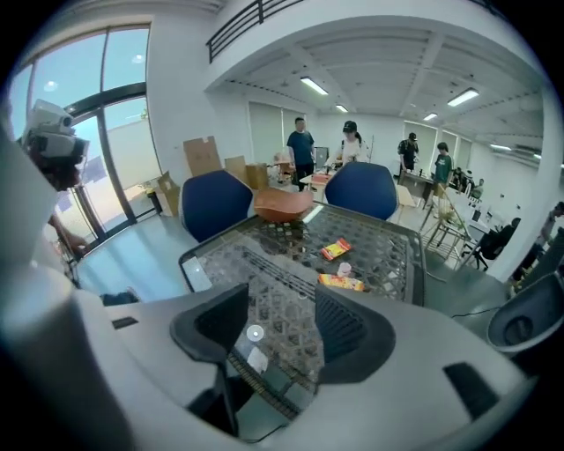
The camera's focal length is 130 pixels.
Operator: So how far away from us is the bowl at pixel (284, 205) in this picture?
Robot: Approx. 59.3cm
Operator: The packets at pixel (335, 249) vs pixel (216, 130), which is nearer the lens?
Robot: The packets at pixel (335, 249)
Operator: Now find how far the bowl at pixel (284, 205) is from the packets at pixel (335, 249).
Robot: Approx. 31.3cm
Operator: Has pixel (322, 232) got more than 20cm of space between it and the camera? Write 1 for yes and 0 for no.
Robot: 1
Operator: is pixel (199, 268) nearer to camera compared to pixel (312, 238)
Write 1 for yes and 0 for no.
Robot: 1
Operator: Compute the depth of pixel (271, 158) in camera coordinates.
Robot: Approx. 433.2cm
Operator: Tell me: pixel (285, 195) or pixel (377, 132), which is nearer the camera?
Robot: Pixel (285, 195)
